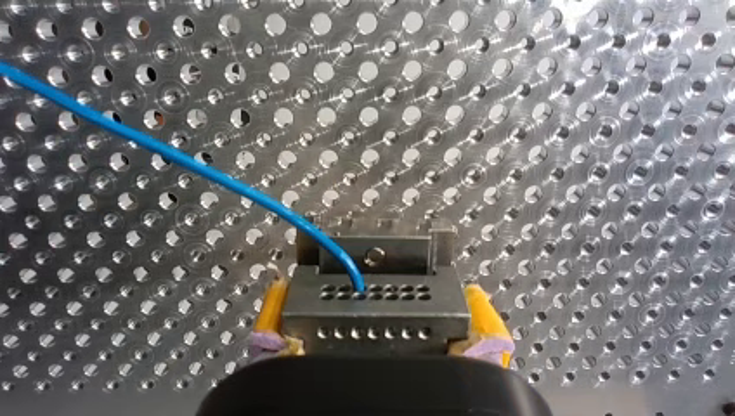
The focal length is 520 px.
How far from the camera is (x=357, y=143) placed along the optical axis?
0.25m

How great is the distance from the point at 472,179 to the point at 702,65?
0.11 metres

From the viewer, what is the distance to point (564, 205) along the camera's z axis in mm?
259

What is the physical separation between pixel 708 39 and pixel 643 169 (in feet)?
0.20

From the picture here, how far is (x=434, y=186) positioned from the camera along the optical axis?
0.26 m

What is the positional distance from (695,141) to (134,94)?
26.3cm

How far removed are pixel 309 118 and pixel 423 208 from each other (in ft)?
0.23

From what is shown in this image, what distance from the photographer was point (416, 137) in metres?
0.25

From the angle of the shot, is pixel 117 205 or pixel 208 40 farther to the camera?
pixel 117 205

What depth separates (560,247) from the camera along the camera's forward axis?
26.8 cm

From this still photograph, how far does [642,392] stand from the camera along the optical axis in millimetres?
302

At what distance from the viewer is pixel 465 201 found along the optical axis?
0.26 metres

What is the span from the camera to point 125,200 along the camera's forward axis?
25.8cm

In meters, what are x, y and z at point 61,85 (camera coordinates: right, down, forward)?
(-0.140, -0.062, 0.238)

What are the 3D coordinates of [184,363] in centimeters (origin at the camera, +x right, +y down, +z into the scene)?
(-10.4, 7.9, 29.3)
